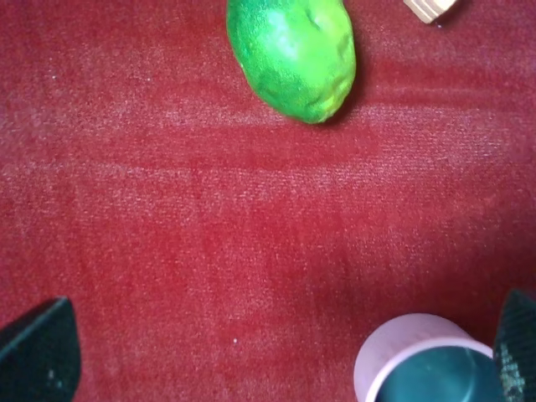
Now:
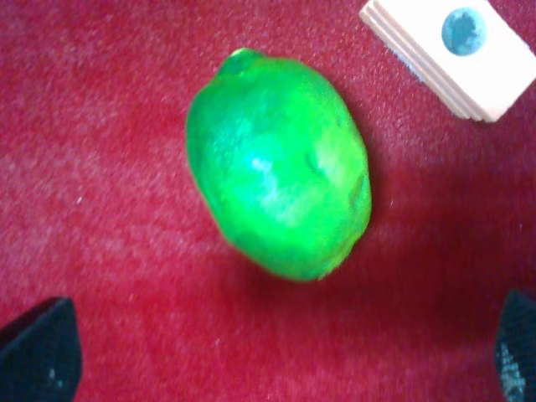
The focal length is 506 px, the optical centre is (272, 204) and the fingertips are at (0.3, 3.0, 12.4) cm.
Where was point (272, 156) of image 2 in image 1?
[284, 8]
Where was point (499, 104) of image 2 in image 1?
out of view
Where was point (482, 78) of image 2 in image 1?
out of view
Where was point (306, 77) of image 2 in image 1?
out of view
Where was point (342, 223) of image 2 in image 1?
[332, 64]
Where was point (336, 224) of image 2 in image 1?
[328, 63]
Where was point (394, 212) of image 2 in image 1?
[379, 95]
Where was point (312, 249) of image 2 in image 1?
[312, 80]
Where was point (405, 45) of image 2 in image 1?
out of view
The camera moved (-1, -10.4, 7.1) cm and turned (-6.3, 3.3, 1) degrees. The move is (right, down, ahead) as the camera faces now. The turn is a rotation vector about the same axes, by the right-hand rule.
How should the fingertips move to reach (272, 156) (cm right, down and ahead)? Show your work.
Match in image 1: (284, 8)
Lens distortion: small
Without the rotation = (284, 8) rotated by (6.3, -3.3, -1) degrees = (251, -59)
Parallax in y = -59 - 156 = -215 px
Pixels from centre = -59 - 204 = -263 px
Depth = (focal length × move down - pixels from centre × move ahead) / parallax = (506 × (-10.4) - (-263) × 7.1) / (-215) = (-5262.4 - (-1867.3)) / (-215) = -3395.1 / (-215) = 15.8 cm
Right of the camera = (x - centre x) × depth / focal length = (272 - 272) × 15.8 / 506 = 0.0 cm
Down from the camera = (y - centre y) × depth / focal length = (156 - 204) × 15.8 / 506 = -1.5 cm
Offset = (right, down, depth) - fingertips = (0.0, -1.5, 15.8) - (0.3, 3.0, 12.4) = (-0.3, -4.5, 3.4) cm
Is that point where the fingertips would close? no
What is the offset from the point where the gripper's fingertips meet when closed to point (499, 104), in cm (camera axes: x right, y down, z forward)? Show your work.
Match in image 1: out of view, so can't triangulate
Estimated depth ≈ 19.3 cm
Right of the camera ≈ 8.5 cm
Down from the camera ≈ -3.8 cm
Offset = (right, down, depth) - fingertips = (8.5, -3.8, 19.3) - (0.3, 3.0, 12.4) = (8.2, -6.8, 6.9) cm
Is that point where the fingertips would close? no
